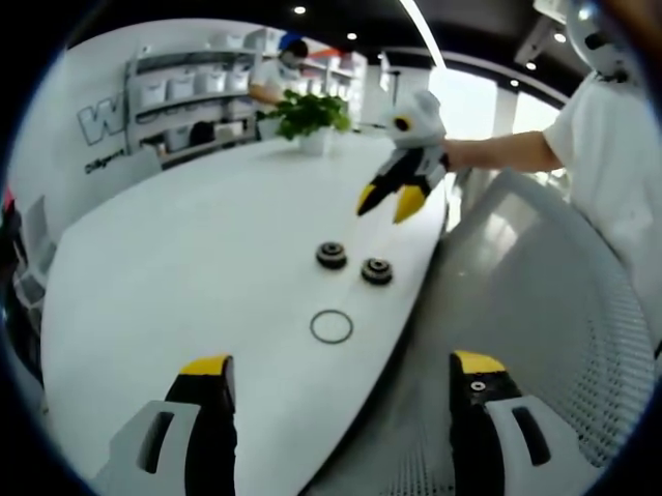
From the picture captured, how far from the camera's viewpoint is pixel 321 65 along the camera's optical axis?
2554 mm

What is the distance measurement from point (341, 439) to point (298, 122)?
0.953 meters

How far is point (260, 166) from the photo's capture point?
74.3 cm

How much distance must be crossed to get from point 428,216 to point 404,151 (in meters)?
0.209

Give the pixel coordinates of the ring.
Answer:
(333, 326)

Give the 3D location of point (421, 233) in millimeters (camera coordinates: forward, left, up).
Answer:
(388, -168, 28)

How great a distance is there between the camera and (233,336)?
0.668ft

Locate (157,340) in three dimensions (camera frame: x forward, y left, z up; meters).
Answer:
(0.180, 0.202, -0.105)

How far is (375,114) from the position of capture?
425.9cm

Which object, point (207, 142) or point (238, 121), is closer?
point (207, 142)

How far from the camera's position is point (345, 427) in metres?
0.136

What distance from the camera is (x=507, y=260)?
0.186m

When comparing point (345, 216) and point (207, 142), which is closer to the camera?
point (345, 216)

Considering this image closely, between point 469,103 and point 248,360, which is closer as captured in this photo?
point 248,360

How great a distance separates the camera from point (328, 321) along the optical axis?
22.8cm

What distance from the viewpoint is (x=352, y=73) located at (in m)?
3.274

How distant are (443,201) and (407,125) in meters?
0.365

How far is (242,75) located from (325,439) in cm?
275.4
